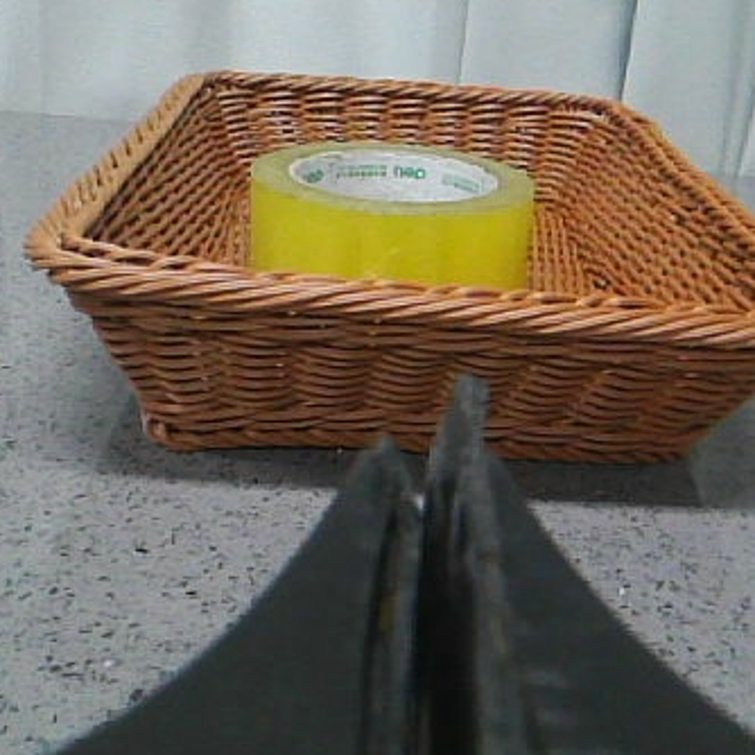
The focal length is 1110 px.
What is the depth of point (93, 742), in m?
0.061
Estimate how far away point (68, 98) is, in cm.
77.0
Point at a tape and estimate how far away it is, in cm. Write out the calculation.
Pixel: (369, 209)
Edges: (251, 200), (531, 223)
Size in the image = √((531 − 251)² + (223 − 200)²) = 281 px
True size ≈ 10.4 cm
Distance = focal length × true size ÷ size in the image = 1110 × 10.4 ÷ 281 = 41.1 cm
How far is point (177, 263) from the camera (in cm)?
29.9
